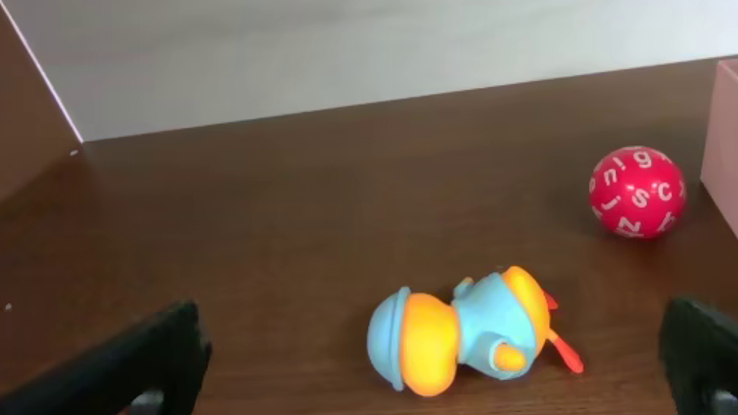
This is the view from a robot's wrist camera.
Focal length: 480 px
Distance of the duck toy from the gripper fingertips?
16.6 cm
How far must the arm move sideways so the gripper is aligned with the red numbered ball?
13.3 cm right
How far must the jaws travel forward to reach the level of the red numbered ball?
20.8 cm
